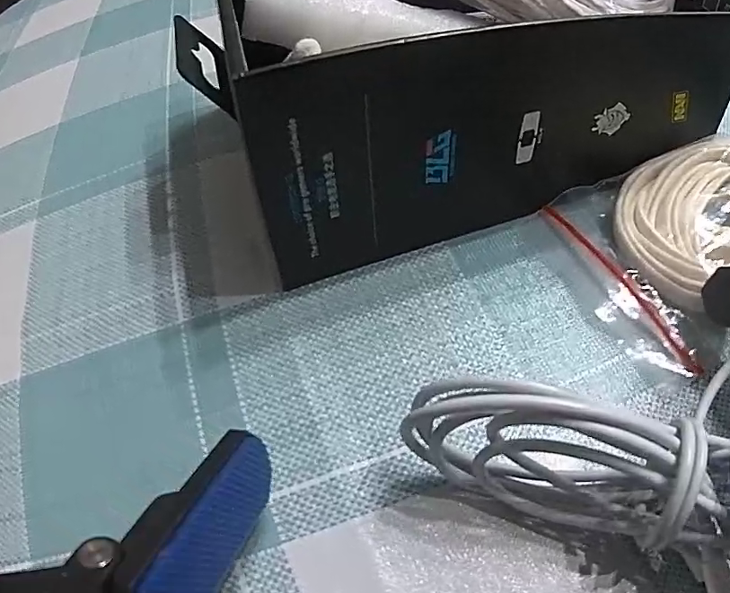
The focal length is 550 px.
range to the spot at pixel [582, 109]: 15 cm
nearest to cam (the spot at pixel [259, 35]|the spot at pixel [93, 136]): the spot at pixel [259, 35]
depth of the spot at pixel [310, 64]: 11 cm
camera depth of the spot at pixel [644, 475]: 10 cm
